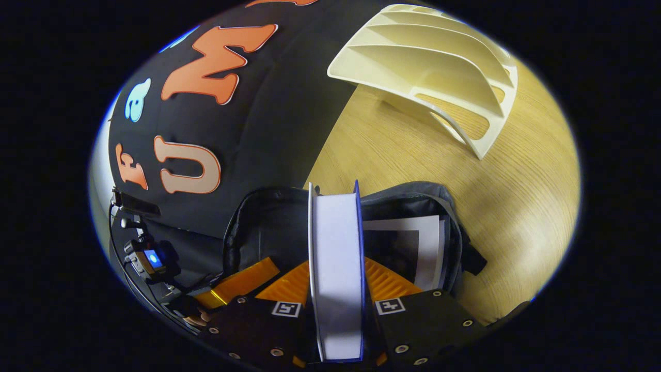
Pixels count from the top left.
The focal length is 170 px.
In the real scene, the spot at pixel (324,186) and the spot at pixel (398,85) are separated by 403mm, point to point.
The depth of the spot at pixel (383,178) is 318mm.
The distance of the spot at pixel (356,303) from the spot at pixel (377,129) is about 376mm.
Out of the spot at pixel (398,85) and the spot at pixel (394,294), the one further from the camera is the spot at pixel (398,85).
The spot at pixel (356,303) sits 87mm from the camera.
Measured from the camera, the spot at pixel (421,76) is 217mm away.
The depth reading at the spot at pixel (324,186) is 545mm.
